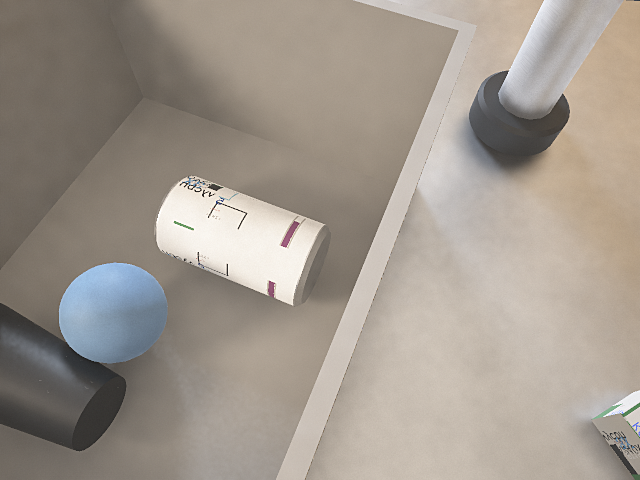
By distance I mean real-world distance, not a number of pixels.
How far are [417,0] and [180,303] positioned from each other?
0.460 m

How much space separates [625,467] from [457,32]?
317mm

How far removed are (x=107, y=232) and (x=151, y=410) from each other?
0.157m

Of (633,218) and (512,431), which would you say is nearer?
(512,431)

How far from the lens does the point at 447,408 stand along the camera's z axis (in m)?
0.334

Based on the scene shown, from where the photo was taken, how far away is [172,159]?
0.431 m

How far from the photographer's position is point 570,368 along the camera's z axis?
0.351 meters

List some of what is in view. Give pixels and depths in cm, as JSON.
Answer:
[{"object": "ball", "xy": [113, 313], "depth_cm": 27.7}]

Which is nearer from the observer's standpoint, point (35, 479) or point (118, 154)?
point (35, 479)

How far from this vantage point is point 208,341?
34.9 centimetres

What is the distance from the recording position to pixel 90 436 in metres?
0.289

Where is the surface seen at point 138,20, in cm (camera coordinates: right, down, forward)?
(-15.0, -18.2, 37.7)

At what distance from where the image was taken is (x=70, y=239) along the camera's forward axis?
15.25 inches

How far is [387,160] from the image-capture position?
0.400 m

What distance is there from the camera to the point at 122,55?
41.7 cm

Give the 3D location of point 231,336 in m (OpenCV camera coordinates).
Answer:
(-0.068, 0.075, 0.352)

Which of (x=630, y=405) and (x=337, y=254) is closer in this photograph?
(x=630, y=405)

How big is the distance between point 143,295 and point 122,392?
7.4 centimetres
